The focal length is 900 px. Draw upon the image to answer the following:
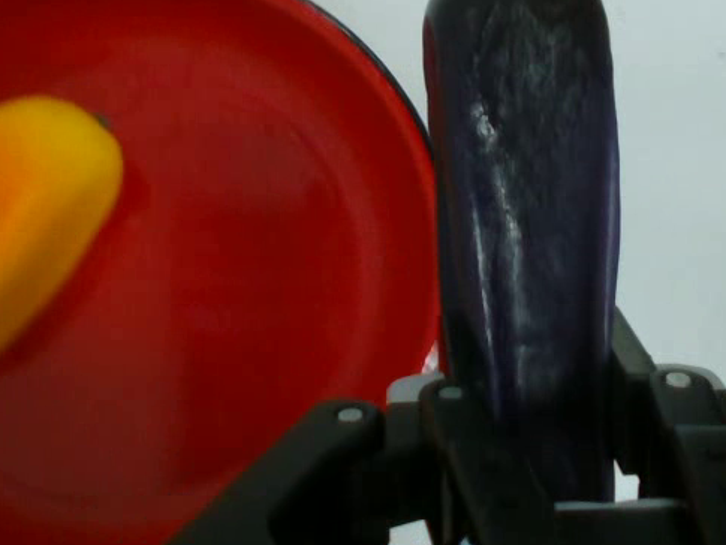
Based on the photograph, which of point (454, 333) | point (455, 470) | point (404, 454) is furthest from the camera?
point (454, 333)

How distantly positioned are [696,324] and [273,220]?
16.9 centimetres

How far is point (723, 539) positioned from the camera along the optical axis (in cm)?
9.9

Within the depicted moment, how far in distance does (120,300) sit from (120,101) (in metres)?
0.08

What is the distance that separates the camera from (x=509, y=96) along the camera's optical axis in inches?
6.20

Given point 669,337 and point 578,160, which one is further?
point 669,337

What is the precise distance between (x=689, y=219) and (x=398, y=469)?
25.2cm

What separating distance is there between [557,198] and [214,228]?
207 millimetres

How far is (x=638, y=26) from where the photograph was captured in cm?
37.0

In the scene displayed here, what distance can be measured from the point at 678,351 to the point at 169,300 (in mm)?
195

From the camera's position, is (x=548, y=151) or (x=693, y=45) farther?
(x=693, y=45)

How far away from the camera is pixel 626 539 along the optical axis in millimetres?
110

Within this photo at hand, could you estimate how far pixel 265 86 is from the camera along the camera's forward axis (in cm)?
34.9

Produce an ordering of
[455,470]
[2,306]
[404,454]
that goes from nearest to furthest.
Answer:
[455,470], [404,454], [2,306]

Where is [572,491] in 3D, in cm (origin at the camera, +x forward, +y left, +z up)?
(16.6, -3.8, -4.0)

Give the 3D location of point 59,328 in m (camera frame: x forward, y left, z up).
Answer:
(0.338, 0.111, -0.021)

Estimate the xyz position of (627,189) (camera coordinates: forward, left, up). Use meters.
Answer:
(0.358, -0.105, 0.033)

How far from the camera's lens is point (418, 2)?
0.37 m

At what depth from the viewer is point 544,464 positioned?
16.4 cm

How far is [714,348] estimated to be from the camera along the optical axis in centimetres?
34.9

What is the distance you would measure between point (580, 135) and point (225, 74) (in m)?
0.22

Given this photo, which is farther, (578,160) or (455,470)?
(578,160)

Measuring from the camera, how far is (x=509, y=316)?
16.2 centimetres
